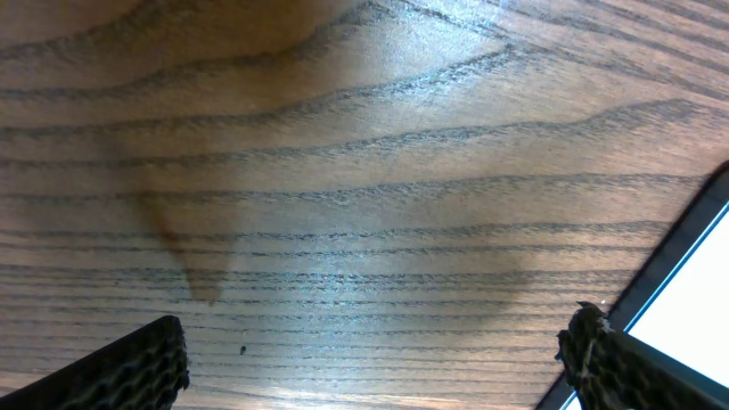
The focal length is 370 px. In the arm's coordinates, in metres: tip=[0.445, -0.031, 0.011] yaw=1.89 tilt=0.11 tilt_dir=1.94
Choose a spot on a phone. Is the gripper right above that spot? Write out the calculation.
Phone: pixel (669, 311)
Going straight down, the gripper lands at: (355, 292)
Offset right in the image: about 0.107 m
Offset up in the image: about -0.013 m
Image right, in the arm's axes = (cos(yaw), sin(yaw)) = (cos(1.89), sin(1.89)) = (-0.314, 0.949)
Image up, in the arm's axes = (-sin(yaw), cos(yaw)) = (-0.949, -0.314)
Move = offset right * image right + offset up * image up = 0.107 * (-0.314, 0.949) + (-0.013) * (-0.949, -0.314) = (-0.021, 0.106) m
Goal = tip + move = (0.445, -0.031) + (-0.021, 0.106) = (0.424, 0.075) m
Length of the move = sqrt((-0.021)^2 + 0.106^2) = 0.108 m
Lined up (within 0.02 m)? 0.108 >= 0.02, so no
